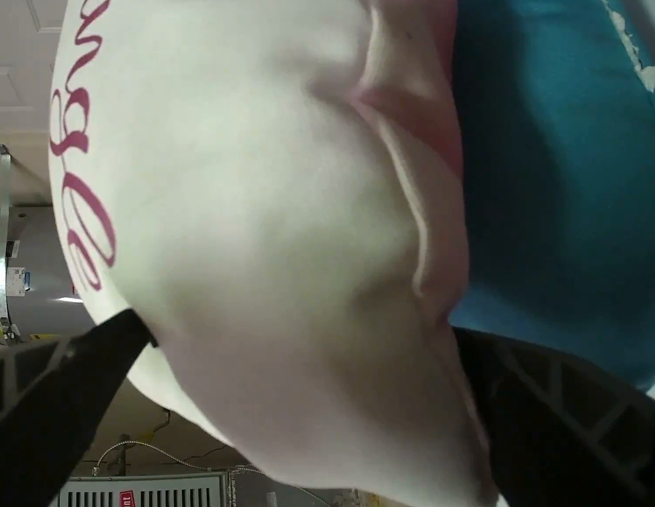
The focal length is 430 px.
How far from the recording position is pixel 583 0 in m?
0.127

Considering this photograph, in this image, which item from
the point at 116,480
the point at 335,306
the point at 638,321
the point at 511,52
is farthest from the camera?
the point at 116,480

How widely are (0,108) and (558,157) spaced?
5.808 feet

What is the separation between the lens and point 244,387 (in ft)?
0.289

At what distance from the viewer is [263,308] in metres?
0.081

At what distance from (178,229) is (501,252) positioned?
90 mm

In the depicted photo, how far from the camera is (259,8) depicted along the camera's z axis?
88 mm

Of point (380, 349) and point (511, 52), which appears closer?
point (380, 349)

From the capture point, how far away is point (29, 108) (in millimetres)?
1332

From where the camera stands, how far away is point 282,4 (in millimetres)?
87

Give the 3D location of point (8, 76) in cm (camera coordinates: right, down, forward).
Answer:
(-104.3, -57.2, 118.2)

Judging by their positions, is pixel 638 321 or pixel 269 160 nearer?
pixel 269 160

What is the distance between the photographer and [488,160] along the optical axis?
0.425 ft

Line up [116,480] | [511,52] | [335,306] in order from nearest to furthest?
[335,306]
[511,52]
[116,480]

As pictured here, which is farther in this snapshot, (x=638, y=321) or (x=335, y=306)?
(x=638, y=321)

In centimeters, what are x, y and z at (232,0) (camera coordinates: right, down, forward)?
(-2.1, -5.8, 9.0)

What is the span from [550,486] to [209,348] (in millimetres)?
67

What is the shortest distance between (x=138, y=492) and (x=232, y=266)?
1.528 metres

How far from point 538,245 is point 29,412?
125 mm

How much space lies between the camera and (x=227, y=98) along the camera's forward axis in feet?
0.279

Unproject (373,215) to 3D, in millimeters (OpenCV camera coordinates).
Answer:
(9, -7, 79)

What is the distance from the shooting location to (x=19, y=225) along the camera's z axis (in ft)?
5.285

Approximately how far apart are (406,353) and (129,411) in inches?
87.66
